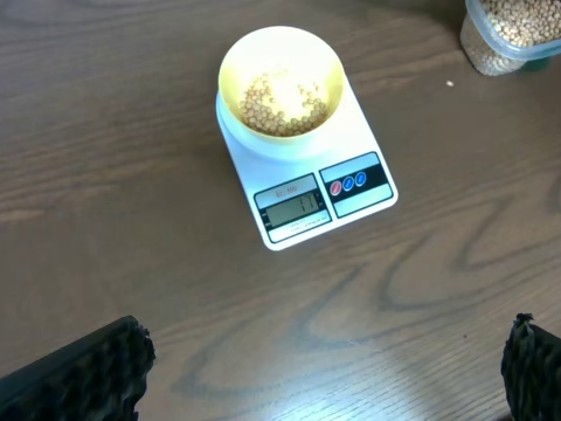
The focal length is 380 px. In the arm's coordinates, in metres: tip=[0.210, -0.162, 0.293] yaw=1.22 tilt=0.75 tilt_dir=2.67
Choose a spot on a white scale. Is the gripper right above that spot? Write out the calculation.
White scale: at (311, 193)
Where the gripper would land: (297, 329)
Offset right in the image ~ 0.010 m
Offset up in the image ~ 0.137 m
Image right, in the arm's axes = (cos(yaw), sin(yaw)) = (cos(1.22), sin(1.22)) = (0.344, 0.939)
Image up, in the arm's axes = (-sin(yaw), cos(yaw)) = (-0.939, 0.344)
Move = offset right * image right + offset up * image up = 0.010 * (0.344, 0.939) + 0.137 * (-0.939, 0.344) = (-0.125, 0.057) m
New position = tip + move = (0.210, -0.162) + (-0.125, 0.057) = (0.085, -0.105) m
Distance to move = sqrt((-0.125)**2 + 0.057**2) = 0.137 m
Lined up (within 0.02 m)? 0.137 >= 0.02, so no
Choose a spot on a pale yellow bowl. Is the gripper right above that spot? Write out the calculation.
Pale yellow bowl: at (275, 48)
Where the gripper would land: (297, 329)
Offset right in the image ~ -0.033 m
Offset up in the image ~ 0.270 m
Image right, in the arm's axes = (cos(yaw), sin(yaw)) = (cos(1.22), sin(1.22)) = (0.344, 0.939)
Image up, in the arm's axes = (-sin(yaw), cos(yaw)) = (-0.939, 0.344)
Move = offset right * image right + offset up * image up = -0.033 * (0.344, 0.939) + 0.270 * (-0.939, 0.344) = (-0.265, 0.062) m
New position = tip + move = (0.210, -0.162) + (-0.265, 0.062) = (-0.055, -0.100) m
Distance to move = sqrt((-0.265)**2 + 0.062**2) = 0.272 m
Lined up (within 0.02 m)? 0.272 >= 0.02, so no
